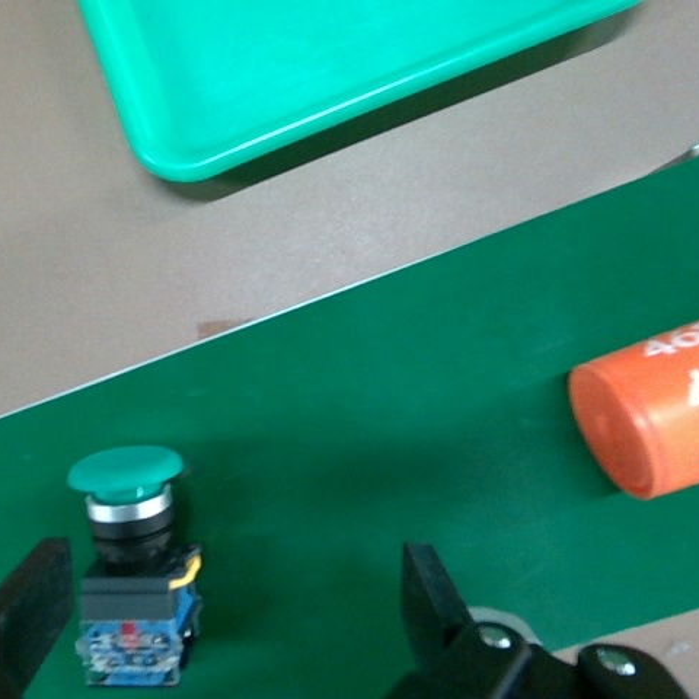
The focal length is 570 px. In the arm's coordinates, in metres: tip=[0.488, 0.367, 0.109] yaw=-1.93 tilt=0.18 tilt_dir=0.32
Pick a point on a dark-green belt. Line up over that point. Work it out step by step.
Dark-green belt: at (392, 424)
Spot straight below the gripper: (263, 515)
Error right in the image ~ 0.048 m
Error up in the image ~ 0.034 m
Image right, in the arm's axes = (cos(yaw), sin(yaw)) = (cos(-1.93), sin(-1.93)) = (-0.352, -0.936)
Image up, in the arm's axes = (-sin(yaw), cos(yaw)) = (0.936, -0.352)
Move = error right * image right + error up * image up = 0.048 * (-0.352, -0.936) + 0.034 * (0.936, -0.352) = (0.015, -0.057) m
Goal = tip + move = (0.488, 0.367) + (0.015, -0.057) = (0.503, 0.310) m
Distance to move = sqrt(0.015**2 + (-0.057)**2) = 0.059 m
Lined up before moving (within 0.02 m)? 0.059 >= 0.02, so no
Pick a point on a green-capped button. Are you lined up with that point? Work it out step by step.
Green-capped button: at (134, 548)
Spot straight below the gripper: (263, 515)
Error right in the image ~ -0.038 m
Error up in the image ~ -0.002 m
Image right, in the arm's axes = (cos(yaw), sin(yaw)) = (cos(-1.93), sin(-1.93)) = (-0.352, -0.936)
Image up, in the arm's axes = (-sin(yaw), cos(yaw)) = (0.936, -0.352)
Move = error right * image right + error up * image up = -0.038 * (-0.352, -0.936) + (-0.002) * (0.936, -0.352) = (0.012, 0.036) m
Goal = tip + move = (0.488, 0.367) + (0.012, 0.036) = (0.500, 0.403) m
Distance to move = sqrt(0.012**2 + 0.036**2) = 0.038 m
Lined up (within 0.02 m)? 0.038 >= 0.02, so no
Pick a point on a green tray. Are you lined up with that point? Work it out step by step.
Green tray: at (290, 74)
Spot straight below the gripper: (263, 515)
Error right in the image ~ 0.007 m
Error up in the image ~ 0.199 m
Image right, in the arm's axes = (cos(yaw), sin(yaw)) = (cos(-1.93), sin(-1.93)) = (-0.352, -0.936)
Image up, in the arm's axes = (-sin(yaw), cos(yaw)) = (0.936, -0.352)
Move = error right * image right + error up * image up = 0.007 * (-0.352, -0.936) + 0.199 * (0.936, -0.352) = (0.184, -0.077) m
Goal = tip + move = (0.488, 0.367) + (0.184, -0.077) = (0.672, 0.290) m
Distance to move = sqrt(0.184**2 + (-0.077)**2) = 0.199 m
Lined up (within 0.02 m)? 0.199 >= 0.02, so no
